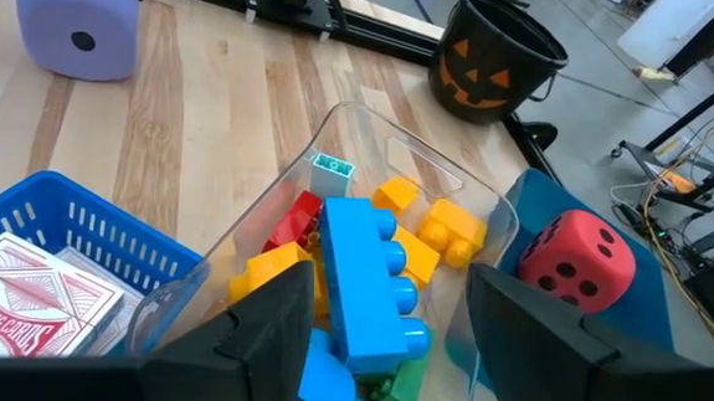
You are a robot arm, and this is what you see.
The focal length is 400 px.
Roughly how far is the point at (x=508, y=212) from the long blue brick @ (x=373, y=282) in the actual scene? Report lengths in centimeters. 13.7 cm
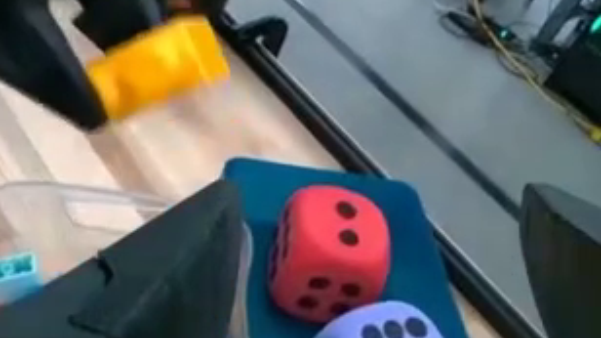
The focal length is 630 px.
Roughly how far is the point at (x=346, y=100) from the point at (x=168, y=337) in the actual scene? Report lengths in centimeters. 243.0 cm
